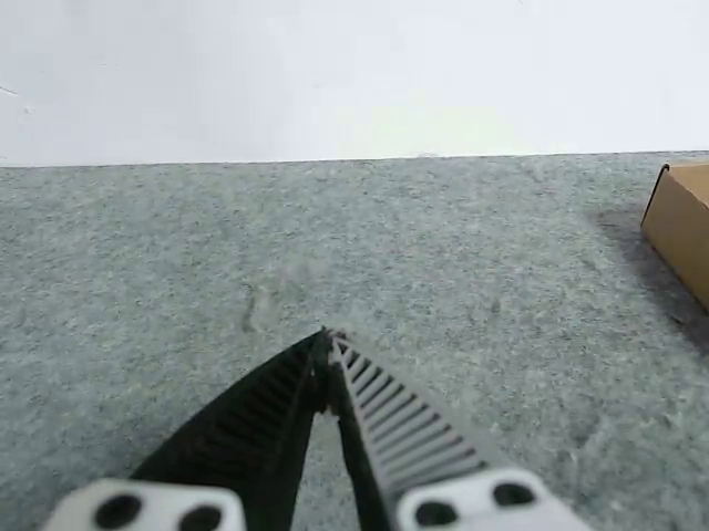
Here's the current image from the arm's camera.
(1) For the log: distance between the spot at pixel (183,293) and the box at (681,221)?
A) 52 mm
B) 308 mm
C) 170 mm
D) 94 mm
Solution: B)
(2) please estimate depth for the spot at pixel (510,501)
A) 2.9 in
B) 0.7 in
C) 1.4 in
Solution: A)
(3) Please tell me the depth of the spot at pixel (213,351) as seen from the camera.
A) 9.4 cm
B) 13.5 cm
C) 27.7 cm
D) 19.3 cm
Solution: C)
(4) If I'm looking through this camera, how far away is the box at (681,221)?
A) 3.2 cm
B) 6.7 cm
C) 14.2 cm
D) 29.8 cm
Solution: D)
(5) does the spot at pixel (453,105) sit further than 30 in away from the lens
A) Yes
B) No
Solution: B)
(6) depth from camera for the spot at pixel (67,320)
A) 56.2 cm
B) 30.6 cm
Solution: B)
